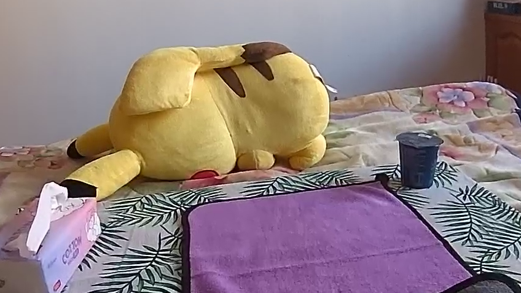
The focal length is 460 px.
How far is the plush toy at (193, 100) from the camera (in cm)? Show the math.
Physical size ≈ 20.8 cm
Edges: (186, 47), (204, 170)
Size in the image = sqrt((204 - 186)^2 + (170 - 47)^2) = 124 px
Depth = focal length * physical size / size in the image = 460 * 20.8 / 124 = 77.2 cm
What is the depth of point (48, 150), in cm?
95.4
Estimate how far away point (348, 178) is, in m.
0.65
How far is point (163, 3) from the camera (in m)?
1.56
